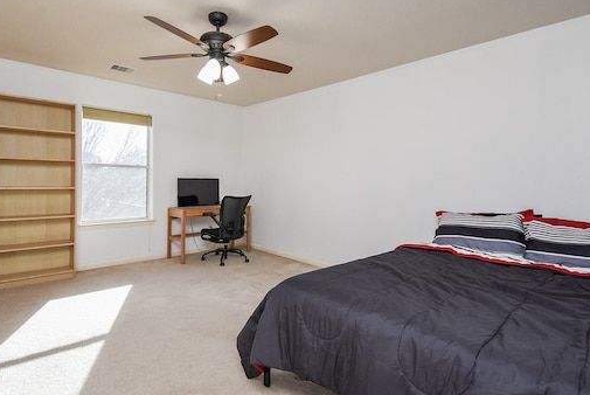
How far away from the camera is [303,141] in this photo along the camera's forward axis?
16.0 ft

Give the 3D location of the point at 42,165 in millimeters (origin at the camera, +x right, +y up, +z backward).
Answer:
(-3062, 388, -3751)

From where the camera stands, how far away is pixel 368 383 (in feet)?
4.97

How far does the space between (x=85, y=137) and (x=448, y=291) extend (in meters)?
4.42

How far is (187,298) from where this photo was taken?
3335 millimetres

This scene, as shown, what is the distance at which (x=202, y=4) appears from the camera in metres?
2.34

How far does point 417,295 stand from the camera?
5.86 ft

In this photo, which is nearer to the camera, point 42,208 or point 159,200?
point 42,208

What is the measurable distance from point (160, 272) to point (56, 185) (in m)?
1.67

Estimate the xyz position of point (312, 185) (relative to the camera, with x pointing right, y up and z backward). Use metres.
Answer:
(0.23, 0.18, -4.78)

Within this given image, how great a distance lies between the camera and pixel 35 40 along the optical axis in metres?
2.90

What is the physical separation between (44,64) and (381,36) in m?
3.72

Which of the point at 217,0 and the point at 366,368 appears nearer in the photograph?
the point at 366,368

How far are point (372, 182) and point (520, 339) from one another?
2.83 m

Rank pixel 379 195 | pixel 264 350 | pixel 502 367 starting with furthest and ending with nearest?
pixel 379 195, pixel 264 350, pixel 502 367

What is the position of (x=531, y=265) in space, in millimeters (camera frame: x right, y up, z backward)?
(1527, -442, -2344)

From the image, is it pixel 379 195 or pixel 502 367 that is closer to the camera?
pixel 502 367

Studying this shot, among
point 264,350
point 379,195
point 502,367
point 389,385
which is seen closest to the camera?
point 502,367

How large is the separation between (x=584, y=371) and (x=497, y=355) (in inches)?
9.0

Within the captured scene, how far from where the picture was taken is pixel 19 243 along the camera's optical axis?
3.60m

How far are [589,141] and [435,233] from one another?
1335mm

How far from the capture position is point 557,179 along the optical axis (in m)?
2.91

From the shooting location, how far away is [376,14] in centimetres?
261
